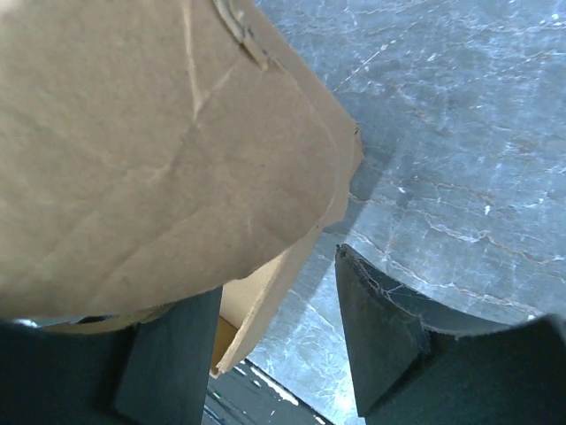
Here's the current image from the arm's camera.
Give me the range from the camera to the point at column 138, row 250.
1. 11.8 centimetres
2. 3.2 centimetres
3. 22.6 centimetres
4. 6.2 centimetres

4

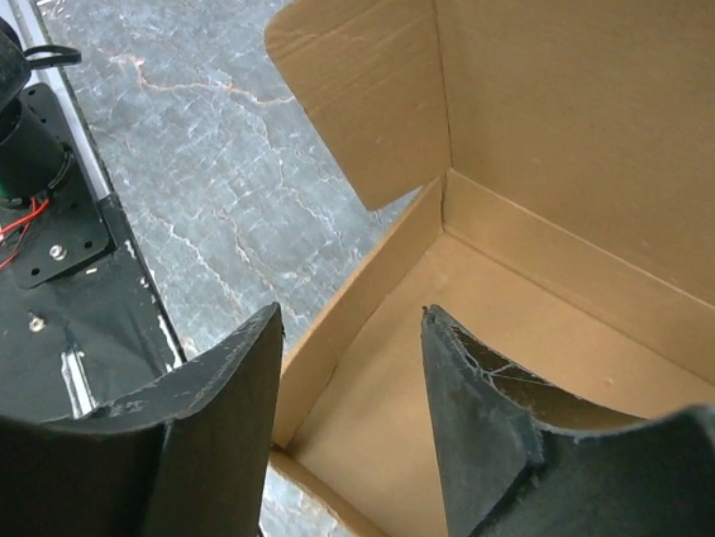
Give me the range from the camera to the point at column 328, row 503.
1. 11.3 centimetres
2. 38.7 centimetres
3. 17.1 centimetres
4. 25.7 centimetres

4

